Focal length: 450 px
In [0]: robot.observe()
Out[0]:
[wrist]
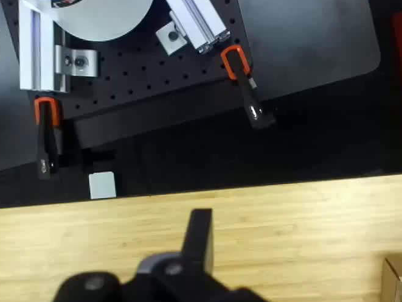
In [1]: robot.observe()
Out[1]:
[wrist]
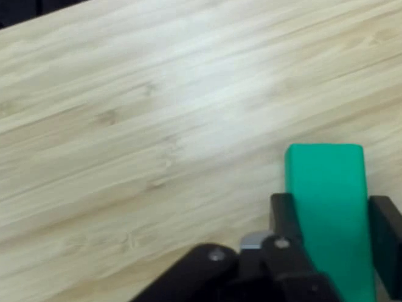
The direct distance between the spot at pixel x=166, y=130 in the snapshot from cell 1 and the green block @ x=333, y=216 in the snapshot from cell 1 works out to 7.7 cm.
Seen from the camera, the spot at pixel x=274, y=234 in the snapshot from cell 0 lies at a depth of 54.4 cm.
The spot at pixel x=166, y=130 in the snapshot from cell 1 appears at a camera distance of 18.9 cm.
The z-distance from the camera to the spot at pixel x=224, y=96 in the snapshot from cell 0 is 60.0 cm.
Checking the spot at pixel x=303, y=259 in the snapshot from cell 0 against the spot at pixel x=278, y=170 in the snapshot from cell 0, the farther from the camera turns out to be the spot at pixel x=278, y=170 in the snapshot from cell 0.
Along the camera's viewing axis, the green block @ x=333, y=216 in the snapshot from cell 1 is 15.7 cm out.
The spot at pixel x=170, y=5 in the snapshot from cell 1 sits 20.4 cm from the camera.
